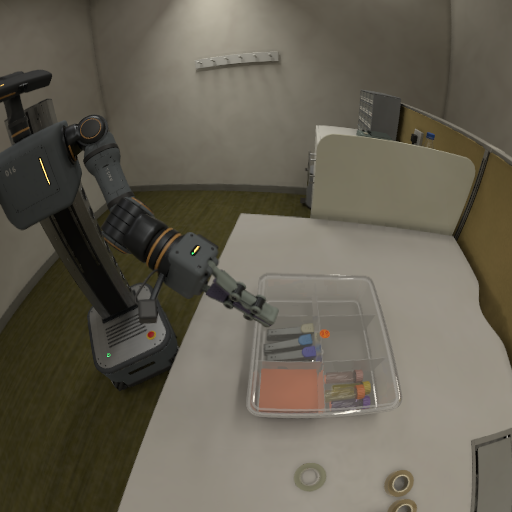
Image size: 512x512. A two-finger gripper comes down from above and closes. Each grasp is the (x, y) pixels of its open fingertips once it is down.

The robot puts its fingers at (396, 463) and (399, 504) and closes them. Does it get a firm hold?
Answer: No

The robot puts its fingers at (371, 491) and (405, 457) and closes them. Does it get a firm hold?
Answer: No

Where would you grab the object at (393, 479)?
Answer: [[392, 498], [399, 463]]

